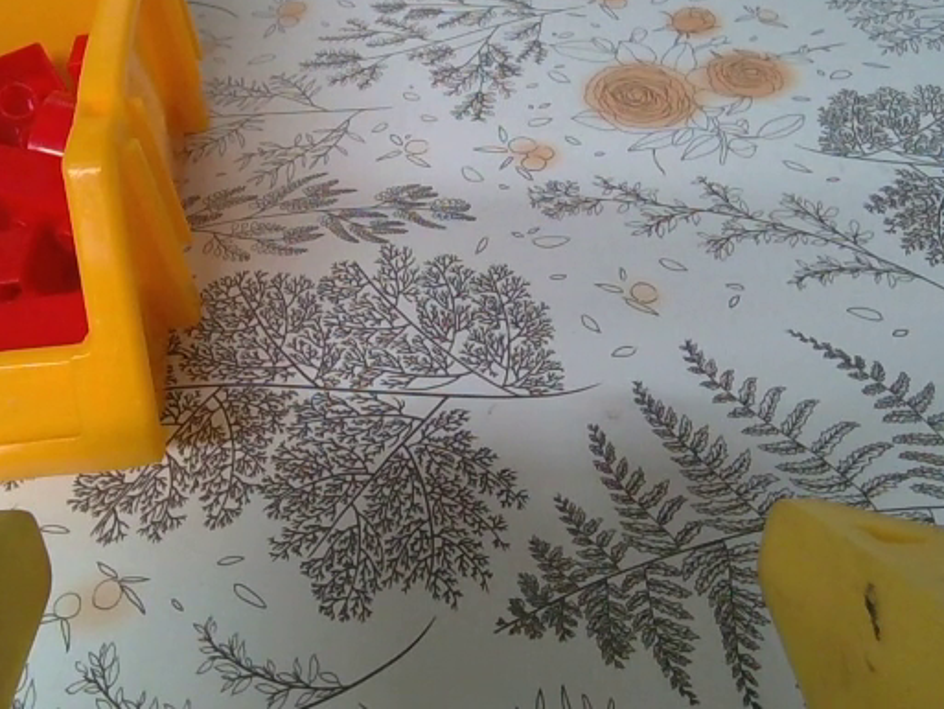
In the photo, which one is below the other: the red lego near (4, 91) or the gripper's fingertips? the gripper's fingertips
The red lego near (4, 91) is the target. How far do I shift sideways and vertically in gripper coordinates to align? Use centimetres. left by 13.3 cm, then up by 2.3 cm
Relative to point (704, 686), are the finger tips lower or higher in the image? higher
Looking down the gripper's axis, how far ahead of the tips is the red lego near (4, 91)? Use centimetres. 17.7 cm
